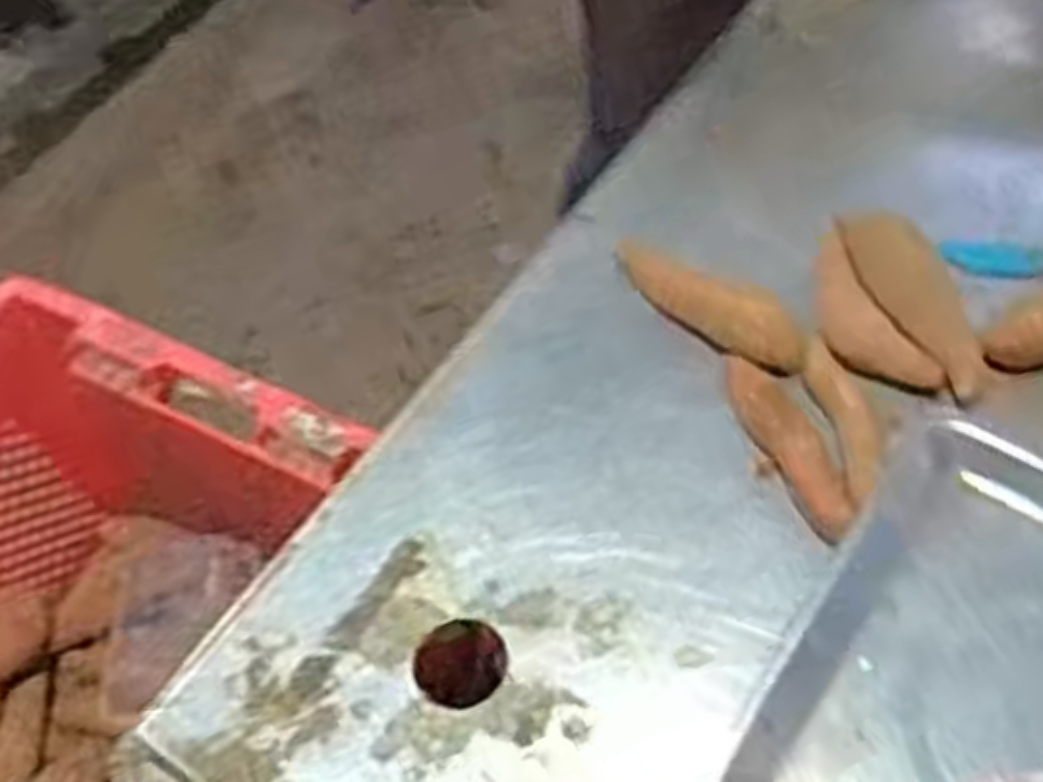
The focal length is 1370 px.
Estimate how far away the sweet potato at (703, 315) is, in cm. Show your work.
Opposite edges: (618, 266), (808, 344)
Real size ≈ 12.1 cm
Size in the image = √((808 - 618)² + (344 - 266)²) = 205 px
Distance = focal length × real size / size in the image = 1370 × 12.1 / 205 = 80.9 cm
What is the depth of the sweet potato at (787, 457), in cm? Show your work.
Opposite edges: (727, 357), (846, 533)
Real size ≈ 12.0 cm
Size in the image = √((846 - 727)² + (533 - 357)²) = 212 px
Distance = focal length × real size / size in the image = 1370 × 12.0 / 212 = 77.5 cm
